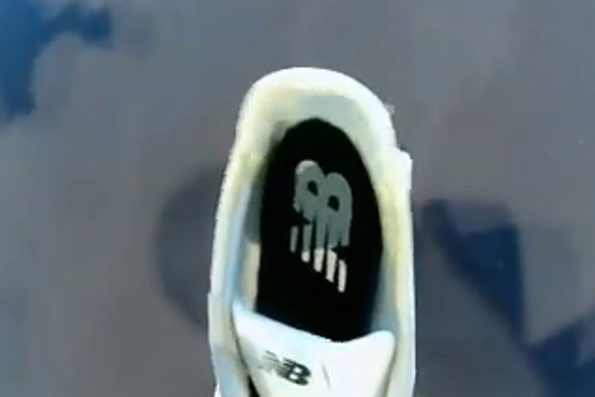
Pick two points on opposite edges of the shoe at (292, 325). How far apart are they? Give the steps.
True span ≈ 7.3 cm
Edges: (210, 325), (414, 325)
Span in the image = 414 − 210 = 204 px
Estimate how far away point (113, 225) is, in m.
0.221
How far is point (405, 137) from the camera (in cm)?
22.6
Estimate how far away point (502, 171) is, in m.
0.230
